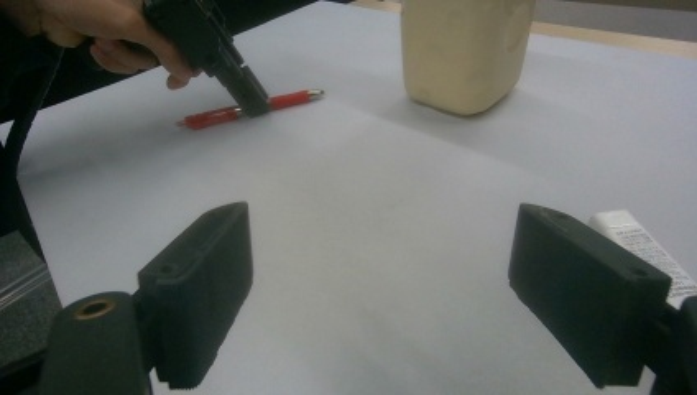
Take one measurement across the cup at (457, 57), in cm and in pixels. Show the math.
True size ≈ 9.7 cm
Edge pixels: (403, 57), (523, 57)
Size in the image = 523 - 403 = 120 px
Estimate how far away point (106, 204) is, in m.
0.277
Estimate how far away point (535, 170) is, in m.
0.244
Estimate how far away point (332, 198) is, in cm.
25.0
